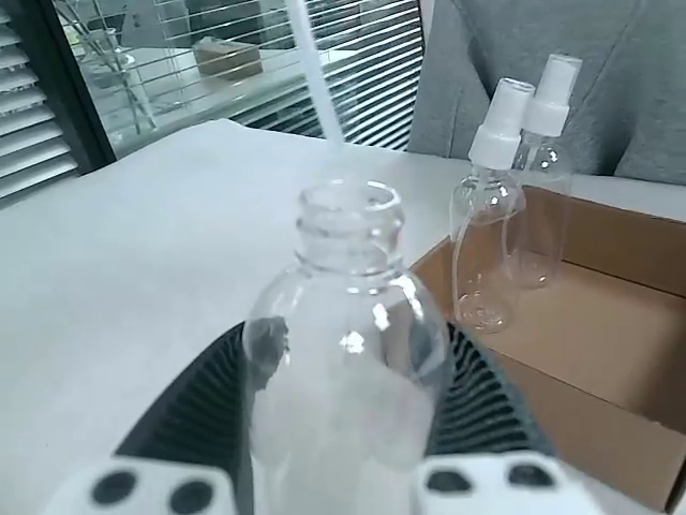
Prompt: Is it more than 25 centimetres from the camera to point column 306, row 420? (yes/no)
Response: no

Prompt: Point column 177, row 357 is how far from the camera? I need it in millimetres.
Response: 321

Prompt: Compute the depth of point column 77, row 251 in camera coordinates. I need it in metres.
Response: 0.452

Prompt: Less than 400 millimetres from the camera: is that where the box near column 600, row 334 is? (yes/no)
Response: yes

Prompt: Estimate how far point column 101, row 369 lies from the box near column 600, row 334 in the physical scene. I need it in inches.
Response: 12.5

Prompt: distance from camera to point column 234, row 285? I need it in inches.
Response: 14.8

